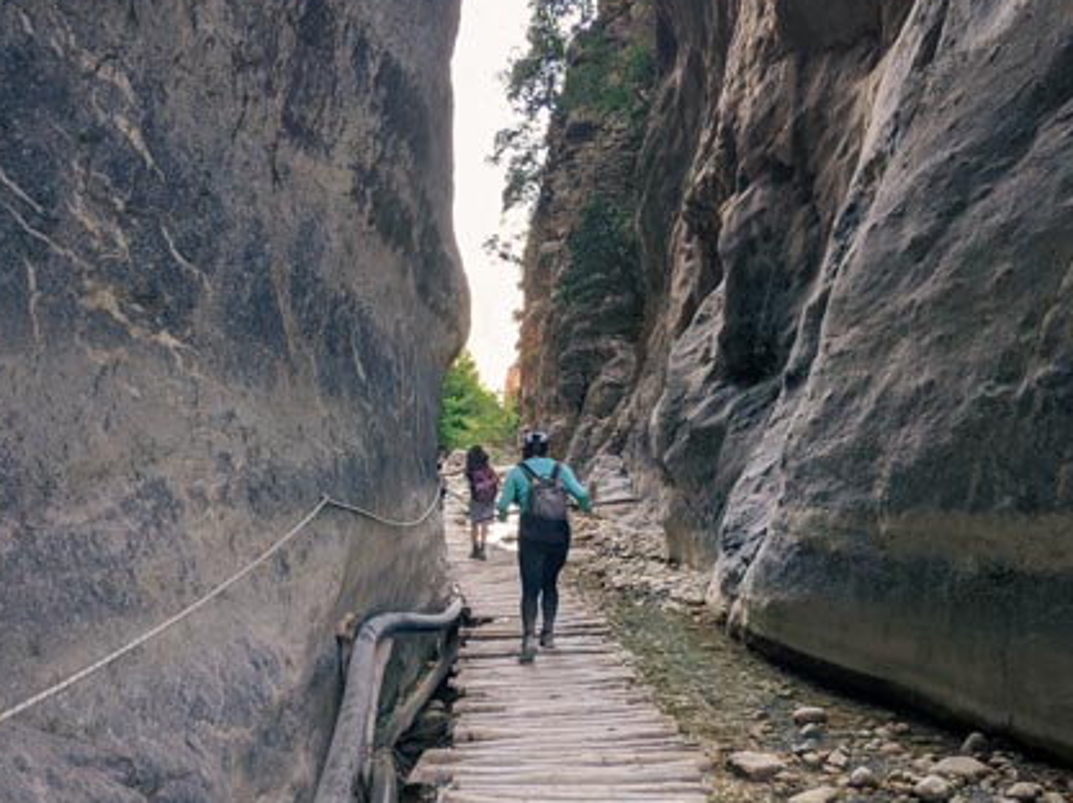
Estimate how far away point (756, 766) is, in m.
4.78
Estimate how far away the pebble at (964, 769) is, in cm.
425.4
